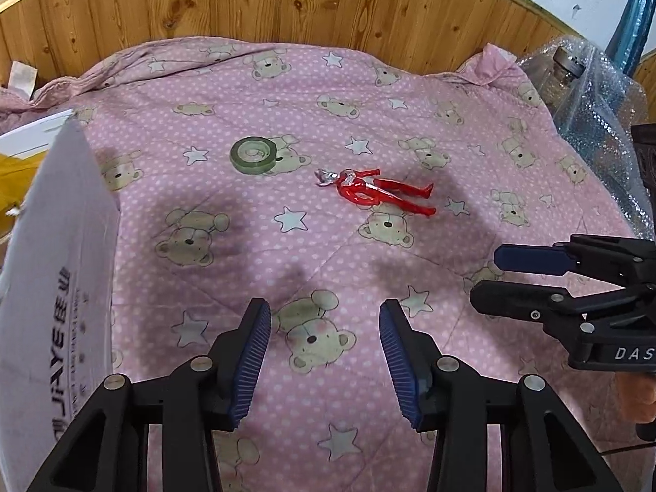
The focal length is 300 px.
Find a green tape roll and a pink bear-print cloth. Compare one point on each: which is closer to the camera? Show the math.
Green tape roll: pixel (254, 155), depth: about 30.1 cm
Pink bear-print cloth: pixel (325, 453), depth: about 16.3 cm
Compare the depths: 16.3 < 30.1
Closer to the camera: pink bear-print cloth
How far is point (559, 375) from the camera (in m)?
0.21
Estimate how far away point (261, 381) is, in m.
0.19
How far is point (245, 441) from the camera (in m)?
0.16
